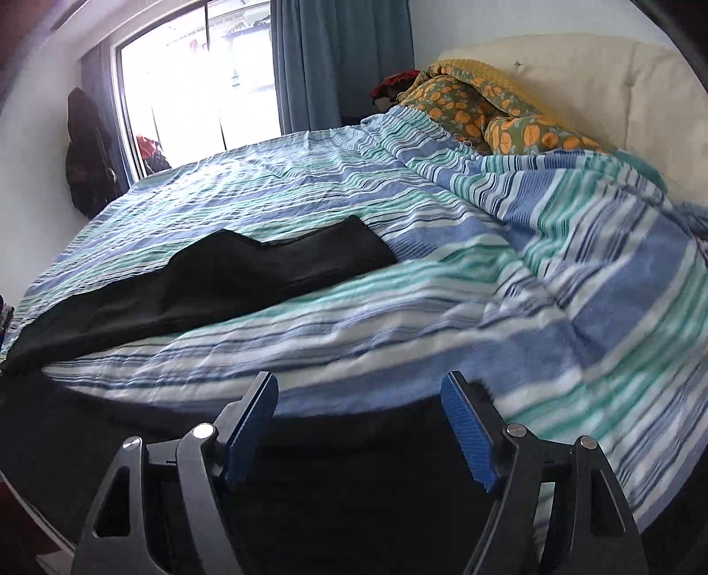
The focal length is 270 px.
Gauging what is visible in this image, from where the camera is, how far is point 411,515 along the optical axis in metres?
0.107

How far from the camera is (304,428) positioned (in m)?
0.148

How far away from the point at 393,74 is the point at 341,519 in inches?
96.67

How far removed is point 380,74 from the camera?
168.4cm

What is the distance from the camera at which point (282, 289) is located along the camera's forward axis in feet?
0.964

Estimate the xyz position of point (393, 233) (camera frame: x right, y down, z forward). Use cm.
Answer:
(4.8, -9.6, 35.7)

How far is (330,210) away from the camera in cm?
44.8

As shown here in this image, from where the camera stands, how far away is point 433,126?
622 millimetres

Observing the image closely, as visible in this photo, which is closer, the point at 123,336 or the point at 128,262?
the point at 123,336

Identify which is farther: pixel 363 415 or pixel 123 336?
pixel 123 336

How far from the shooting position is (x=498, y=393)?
159mm

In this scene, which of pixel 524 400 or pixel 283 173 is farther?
pixel 283 173

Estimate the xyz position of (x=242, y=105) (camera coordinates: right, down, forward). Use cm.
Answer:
(-107.2, -185.8, 187.5)

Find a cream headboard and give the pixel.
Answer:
(598, 84)

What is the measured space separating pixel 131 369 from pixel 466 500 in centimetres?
31.5

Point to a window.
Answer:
[190,89]

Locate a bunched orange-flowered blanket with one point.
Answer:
[487, 115]

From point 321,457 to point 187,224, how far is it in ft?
1.951

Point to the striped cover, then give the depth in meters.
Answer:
(487,288), 0.251 meters

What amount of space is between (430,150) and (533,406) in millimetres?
633

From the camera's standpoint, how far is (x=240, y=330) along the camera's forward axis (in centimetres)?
24.0
